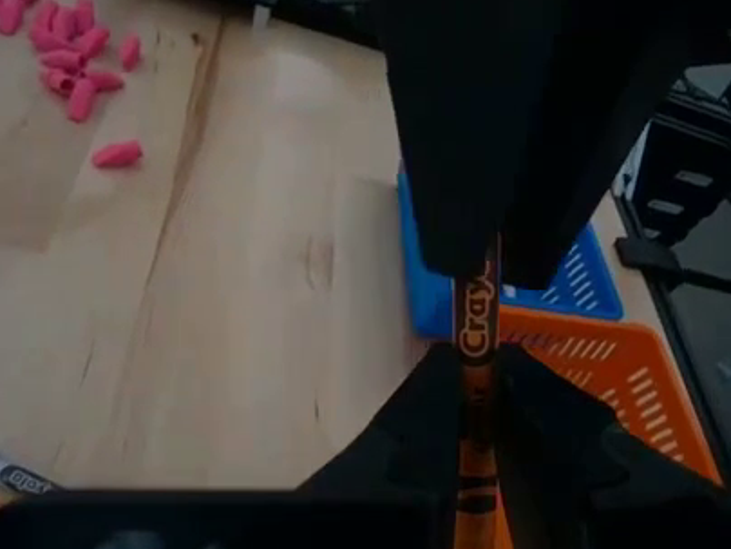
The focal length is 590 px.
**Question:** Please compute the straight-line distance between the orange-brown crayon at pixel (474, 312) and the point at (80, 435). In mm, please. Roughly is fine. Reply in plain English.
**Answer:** About 208 mm.

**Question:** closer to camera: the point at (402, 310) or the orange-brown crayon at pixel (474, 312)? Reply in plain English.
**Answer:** The orange-brown crayon at pixel (474, 312) is closer to the camera.

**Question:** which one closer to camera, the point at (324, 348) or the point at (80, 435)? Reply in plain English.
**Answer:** The nearer one is the point at (80, 435).

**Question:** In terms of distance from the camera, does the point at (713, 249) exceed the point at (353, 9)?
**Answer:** Yes

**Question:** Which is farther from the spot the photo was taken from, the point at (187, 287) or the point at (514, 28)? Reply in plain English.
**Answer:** the point at (187, 287)

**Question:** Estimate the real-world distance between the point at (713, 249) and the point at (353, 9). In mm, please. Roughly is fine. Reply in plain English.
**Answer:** Just about 2062 mm.

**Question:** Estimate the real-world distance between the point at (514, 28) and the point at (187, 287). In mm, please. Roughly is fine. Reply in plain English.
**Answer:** Roughly 250 mm.

